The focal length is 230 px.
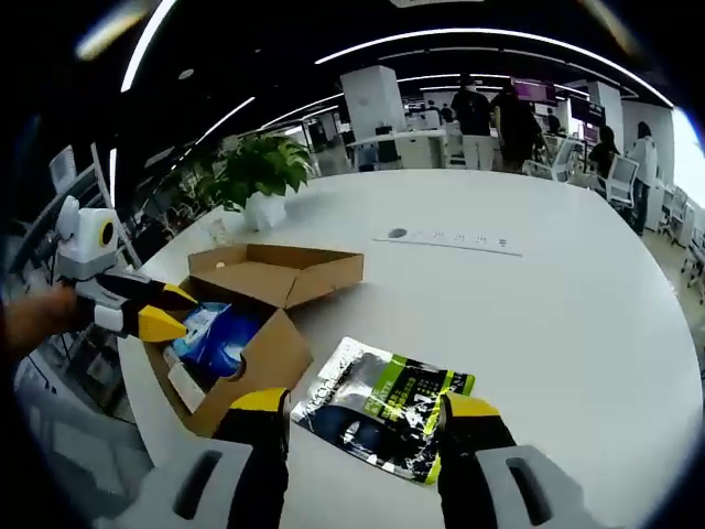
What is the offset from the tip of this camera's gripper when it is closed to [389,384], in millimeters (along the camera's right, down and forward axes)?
(16, 46, 94)

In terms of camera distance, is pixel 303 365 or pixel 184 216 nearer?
pixel 303 365

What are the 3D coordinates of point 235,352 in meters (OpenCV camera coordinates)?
(-0.143, 0.076, 0.227)

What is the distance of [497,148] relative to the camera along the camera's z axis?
204.2 cm

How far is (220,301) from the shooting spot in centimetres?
31.1

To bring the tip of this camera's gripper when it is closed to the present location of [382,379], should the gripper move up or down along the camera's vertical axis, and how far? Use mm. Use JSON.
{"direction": "down", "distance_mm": 44}

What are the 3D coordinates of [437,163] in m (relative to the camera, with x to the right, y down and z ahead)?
(1.054, -1.690, 2.825)

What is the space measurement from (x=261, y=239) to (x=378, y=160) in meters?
3.99

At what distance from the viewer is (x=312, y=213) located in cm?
69.8

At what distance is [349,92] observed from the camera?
4094 millimetres

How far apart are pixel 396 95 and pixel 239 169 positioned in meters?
5.66

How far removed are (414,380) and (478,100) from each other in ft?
9.14

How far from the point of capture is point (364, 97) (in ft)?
13.42

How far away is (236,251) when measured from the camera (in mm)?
448

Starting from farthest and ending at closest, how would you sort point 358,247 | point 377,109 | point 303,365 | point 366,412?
point 377,109 > point 358,247 > point 303,365 > point 366,412

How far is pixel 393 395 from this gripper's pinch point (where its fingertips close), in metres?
0.10

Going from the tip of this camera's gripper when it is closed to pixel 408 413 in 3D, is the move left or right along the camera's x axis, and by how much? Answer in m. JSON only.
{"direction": "right", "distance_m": 0.032}

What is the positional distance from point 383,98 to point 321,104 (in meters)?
1.65

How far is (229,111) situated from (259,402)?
6.23 m

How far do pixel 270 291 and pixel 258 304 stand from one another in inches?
1.19

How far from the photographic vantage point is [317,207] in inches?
28.78

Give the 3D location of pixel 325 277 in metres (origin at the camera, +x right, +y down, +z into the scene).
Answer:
(-0.042, -0.008, 0.262)

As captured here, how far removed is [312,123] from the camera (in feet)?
15.78

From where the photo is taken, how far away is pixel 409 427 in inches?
7.15

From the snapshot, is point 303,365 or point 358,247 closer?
point 303,365

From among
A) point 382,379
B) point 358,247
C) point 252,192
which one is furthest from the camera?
point 252,192

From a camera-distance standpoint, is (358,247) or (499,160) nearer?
(358,247)
